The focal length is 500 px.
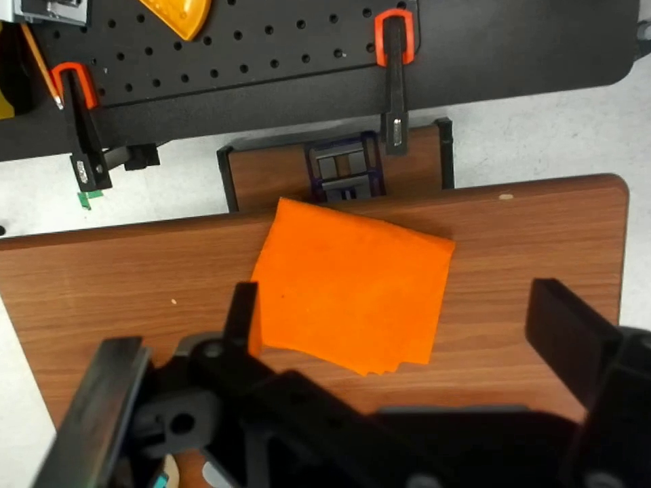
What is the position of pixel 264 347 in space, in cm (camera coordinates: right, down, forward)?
(-6.2, 10.5, 50.1)

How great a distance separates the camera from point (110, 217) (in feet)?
4.11

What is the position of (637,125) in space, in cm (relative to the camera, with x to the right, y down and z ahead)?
(65.0, -24.7, 105.9)

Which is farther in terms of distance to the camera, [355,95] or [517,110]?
[517,110]

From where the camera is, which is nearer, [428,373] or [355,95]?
[355,95]

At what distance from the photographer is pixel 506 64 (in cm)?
39.8

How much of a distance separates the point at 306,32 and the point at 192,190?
85.8 cm

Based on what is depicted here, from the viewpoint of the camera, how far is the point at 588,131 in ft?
3.52

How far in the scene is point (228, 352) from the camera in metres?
0.11

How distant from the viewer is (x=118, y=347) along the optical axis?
0.365 feet

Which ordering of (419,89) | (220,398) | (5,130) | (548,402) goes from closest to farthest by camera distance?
(220,398)
(419,89)
(5,130)
(548,402)

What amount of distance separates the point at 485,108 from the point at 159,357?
0.86m

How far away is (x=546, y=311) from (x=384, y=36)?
0.30 m

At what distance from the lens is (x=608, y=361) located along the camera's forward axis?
0.407 feet

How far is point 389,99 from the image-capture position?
389 millimetres

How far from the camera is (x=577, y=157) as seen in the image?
1094 mm

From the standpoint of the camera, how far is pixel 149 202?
4.021ft

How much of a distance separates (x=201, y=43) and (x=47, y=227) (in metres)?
1.08

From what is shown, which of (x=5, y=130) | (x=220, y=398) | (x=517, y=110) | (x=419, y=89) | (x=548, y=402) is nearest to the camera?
(x=220, y=398)

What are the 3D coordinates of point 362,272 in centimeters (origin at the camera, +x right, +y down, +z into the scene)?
(3.3, 2.5, 44.2)

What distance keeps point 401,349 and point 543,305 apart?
0.33m

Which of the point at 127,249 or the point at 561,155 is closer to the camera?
the point at 127,249

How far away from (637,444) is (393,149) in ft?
1.09
